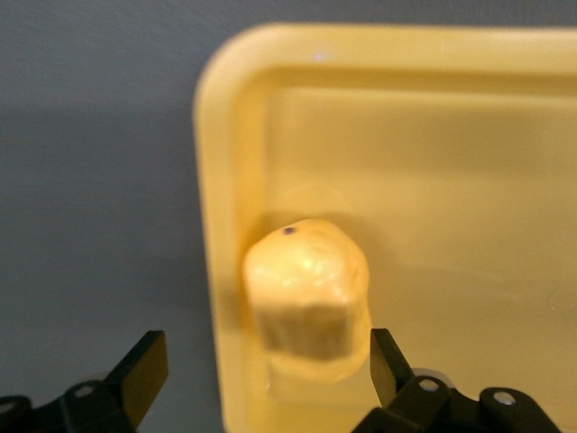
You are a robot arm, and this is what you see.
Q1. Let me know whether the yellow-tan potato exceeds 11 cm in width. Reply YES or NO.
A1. NO

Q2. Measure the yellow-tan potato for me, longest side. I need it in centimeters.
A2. 8.1 cm

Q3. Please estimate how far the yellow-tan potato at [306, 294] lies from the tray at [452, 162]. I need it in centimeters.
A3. 9.4 cm

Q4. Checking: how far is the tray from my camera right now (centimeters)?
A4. 16.7 cm

